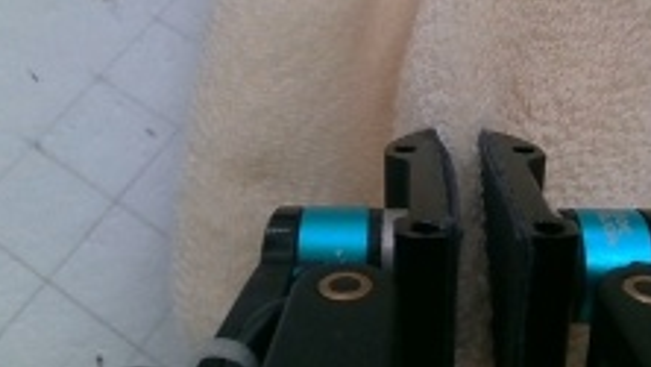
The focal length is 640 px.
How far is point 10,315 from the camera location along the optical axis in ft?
0.42

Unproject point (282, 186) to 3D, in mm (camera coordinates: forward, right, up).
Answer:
(112, -7, 0)

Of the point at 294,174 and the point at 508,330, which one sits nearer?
the point at 508,330

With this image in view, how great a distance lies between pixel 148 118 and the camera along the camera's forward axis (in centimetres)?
14.3

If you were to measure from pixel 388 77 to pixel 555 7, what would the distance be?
0.04m

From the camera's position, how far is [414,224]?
8.2 cm

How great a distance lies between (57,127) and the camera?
14.4cm

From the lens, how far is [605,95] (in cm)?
12.4

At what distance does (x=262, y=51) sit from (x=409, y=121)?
3.1 centimetres

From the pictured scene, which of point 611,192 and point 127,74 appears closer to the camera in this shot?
point 611,192

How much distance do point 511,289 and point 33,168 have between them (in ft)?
0.34

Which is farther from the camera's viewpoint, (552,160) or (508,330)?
(552,160)

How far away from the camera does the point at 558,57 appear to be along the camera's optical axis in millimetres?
130

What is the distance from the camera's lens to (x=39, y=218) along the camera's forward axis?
13.5 centimetres

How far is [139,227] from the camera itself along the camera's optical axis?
0.13 meters

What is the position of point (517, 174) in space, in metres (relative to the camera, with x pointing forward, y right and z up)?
(0.090, 0.028, 0.001)

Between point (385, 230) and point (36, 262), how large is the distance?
3.15 inches

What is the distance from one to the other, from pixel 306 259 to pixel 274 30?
0.192 feet

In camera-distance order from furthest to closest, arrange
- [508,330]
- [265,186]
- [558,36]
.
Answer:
[558,36], [265,186], [508,330]

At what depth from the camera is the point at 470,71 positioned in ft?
0.41

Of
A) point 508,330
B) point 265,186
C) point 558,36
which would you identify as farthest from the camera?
point 558,36

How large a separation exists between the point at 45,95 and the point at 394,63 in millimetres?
78

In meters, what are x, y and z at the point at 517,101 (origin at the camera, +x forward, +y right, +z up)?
(0.126, 0.039, 0.017)
